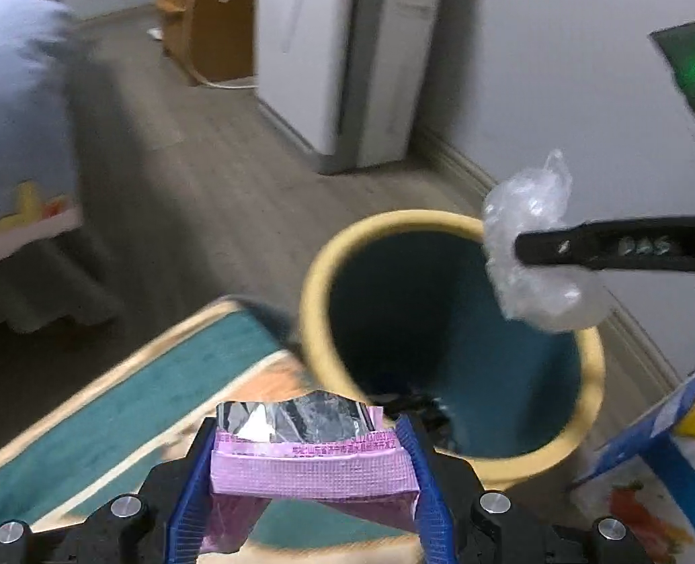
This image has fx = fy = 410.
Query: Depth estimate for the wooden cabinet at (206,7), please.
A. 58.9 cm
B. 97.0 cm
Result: B. 97.0 cm
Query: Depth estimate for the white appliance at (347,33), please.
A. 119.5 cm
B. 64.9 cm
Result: B. 64.9 cm
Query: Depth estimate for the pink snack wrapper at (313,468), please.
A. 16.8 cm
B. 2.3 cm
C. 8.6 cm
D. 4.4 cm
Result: C. 8.6 cm
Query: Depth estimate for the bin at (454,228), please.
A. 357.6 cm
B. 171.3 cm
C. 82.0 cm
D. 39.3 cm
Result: D. 39.3 cm
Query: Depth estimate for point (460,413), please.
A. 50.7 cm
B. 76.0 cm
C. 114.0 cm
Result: A. 50.7 cm
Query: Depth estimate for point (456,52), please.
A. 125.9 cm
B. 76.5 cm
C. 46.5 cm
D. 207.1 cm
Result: B. 76.5 cm
